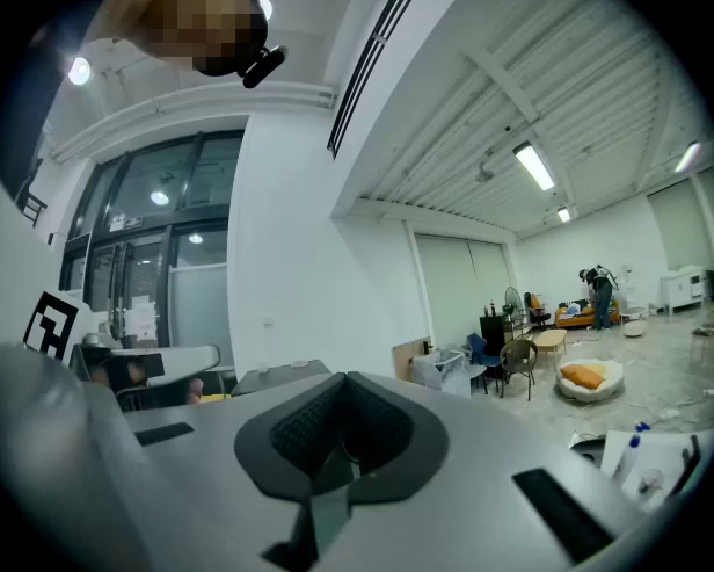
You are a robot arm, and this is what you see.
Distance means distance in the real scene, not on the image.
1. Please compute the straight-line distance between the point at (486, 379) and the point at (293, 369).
About 9.2ft.
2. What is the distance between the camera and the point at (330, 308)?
About 5.9ft.
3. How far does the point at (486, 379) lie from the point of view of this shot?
About 7.2ft.
